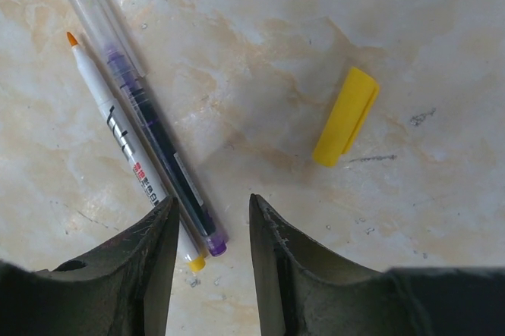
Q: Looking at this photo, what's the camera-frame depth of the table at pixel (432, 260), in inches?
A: roughly 6.1in
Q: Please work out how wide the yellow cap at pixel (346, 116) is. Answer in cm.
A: roughly 1.4cm
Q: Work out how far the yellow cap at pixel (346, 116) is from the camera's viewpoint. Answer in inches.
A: roughly 5.3in
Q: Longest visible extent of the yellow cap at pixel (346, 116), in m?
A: roughly 0.041m
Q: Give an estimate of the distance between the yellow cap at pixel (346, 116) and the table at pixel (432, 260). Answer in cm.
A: roughly 8.5cm
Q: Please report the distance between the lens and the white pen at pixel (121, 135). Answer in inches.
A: roughly 6.3in
